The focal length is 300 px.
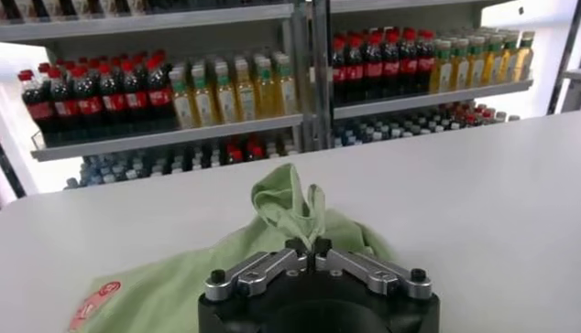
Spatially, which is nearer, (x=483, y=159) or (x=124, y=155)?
(x=483, y=159)

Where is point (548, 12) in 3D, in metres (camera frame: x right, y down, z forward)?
(1.507, -0.900, 1.770)

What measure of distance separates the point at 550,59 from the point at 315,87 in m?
1.88

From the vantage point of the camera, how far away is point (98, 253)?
36.2 cm

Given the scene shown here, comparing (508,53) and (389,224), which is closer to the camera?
(389,224)

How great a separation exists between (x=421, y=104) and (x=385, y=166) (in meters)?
0.78

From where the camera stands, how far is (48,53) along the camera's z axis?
3.799ft

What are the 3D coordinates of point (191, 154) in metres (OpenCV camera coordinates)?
(-0.413, -0.051, 1.255)

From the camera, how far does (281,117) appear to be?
1.07 m

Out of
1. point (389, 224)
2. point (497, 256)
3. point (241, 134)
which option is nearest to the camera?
point (497, 256)

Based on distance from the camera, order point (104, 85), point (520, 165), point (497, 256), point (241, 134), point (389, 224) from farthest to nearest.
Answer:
point (241, 134)
point (104, 85)
point (520, 165)
point (389, 224)
point (497, 256)

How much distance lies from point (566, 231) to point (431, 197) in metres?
0.14

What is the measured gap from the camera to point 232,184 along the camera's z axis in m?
0.49

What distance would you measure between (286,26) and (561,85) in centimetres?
109.4

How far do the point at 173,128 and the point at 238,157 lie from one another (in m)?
0.24

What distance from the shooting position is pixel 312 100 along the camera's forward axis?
3.252ft

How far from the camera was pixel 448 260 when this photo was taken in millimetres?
311

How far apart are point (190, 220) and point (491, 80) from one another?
131.1 centimetres

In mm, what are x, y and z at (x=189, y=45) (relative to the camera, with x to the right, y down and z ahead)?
(-411, -492, 1228)

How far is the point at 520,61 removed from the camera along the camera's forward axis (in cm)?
120.7

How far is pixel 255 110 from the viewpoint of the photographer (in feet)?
3.50

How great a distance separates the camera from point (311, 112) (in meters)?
1.01

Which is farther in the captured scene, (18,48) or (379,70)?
(18,48)
